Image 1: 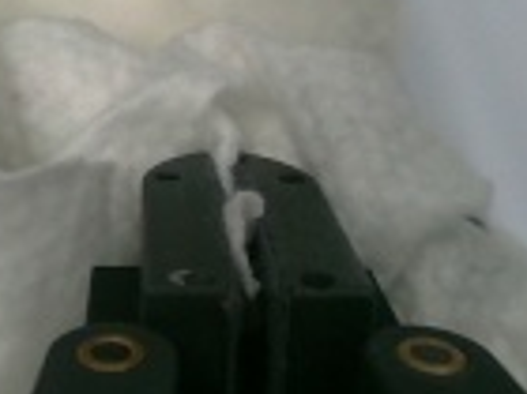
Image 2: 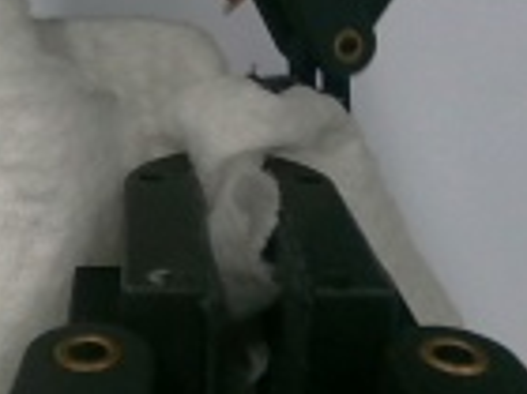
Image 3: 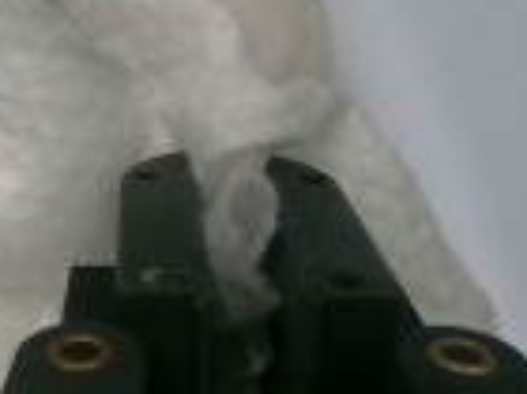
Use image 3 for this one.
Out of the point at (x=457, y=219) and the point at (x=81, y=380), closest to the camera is the point at (x=81, y=380).
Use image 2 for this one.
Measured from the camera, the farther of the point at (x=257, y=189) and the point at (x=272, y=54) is the point at (x=272, y=54).
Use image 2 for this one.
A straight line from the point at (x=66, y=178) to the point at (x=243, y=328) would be 29 mm long.
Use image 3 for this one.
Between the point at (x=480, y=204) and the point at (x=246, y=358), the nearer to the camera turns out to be the point at (x=246, y=358).
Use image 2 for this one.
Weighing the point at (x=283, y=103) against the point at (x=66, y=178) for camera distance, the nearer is the point at (x=66, y=178).
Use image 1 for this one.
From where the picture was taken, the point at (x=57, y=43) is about 112 mm away.
